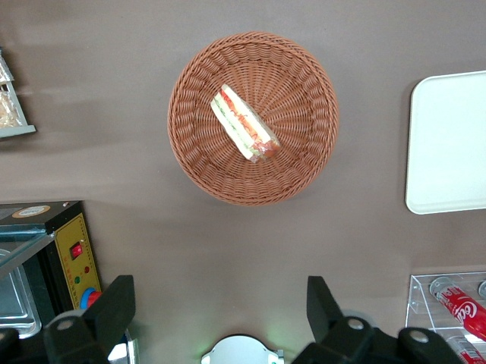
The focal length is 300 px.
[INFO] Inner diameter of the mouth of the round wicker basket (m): 0.272
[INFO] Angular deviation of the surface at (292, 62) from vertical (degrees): 26
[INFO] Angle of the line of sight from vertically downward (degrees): 17
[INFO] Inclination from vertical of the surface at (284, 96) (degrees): 85
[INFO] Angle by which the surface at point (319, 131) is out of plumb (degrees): 27
